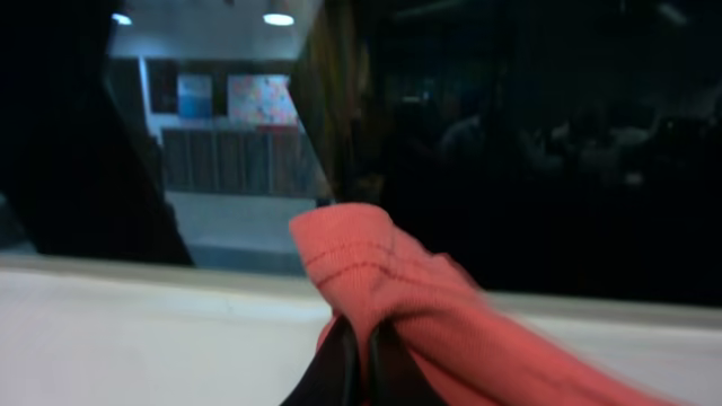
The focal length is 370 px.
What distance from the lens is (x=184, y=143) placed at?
41.0 centimetres

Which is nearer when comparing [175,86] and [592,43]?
[592,43]

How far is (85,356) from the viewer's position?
1.317 feet

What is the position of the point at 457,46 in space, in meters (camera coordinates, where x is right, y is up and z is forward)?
(0.093, 0.156, 0.364)

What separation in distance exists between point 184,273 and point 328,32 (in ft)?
1.102

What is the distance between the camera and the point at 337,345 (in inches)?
2.90

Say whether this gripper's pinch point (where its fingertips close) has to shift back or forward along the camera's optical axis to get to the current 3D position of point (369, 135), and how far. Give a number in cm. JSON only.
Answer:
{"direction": "forward", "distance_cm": 30.0}

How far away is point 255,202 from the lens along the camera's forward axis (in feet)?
1.397

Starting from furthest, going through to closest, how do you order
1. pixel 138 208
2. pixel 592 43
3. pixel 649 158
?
1. pixel 138 208
2. pixel 649 158
3. pixel 592 43

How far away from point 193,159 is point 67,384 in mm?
269

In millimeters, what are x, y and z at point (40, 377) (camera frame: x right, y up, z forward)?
(-344, -184, 385)

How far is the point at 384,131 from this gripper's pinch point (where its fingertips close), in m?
0.318

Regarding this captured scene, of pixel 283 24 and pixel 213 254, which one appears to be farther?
pixel 213 254

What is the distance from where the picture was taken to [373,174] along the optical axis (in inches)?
16.00

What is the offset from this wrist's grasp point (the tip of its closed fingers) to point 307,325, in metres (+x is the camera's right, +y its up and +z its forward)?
(-0.066, -0.110, 0.336)

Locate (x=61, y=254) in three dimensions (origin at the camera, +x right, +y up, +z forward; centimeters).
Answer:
(-38.6, -6.5, 46.3)

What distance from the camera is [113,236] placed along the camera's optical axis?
45.0 centimetres

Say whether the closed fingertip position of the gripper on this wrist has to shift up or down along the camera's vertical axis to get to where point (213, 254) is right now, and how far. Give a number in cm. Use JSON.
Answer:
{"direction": "down", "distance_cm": 2.9}

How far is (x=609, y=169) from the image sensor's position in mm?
387

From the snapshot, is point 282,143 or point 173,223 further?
point 173,223

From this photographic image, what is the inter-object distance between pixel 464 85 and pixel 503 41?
0.055 metres

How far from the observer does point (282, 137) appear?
402 mm

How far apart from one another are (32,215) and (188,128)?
0.240 m

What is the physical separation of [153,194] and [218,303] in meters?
0.152

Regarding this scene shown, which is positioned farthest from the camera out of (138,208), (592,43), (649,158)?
(138,208)

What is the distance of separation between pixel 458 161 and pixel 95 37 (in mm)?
407

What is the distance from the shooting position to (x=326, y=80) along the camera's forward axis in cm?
38.2
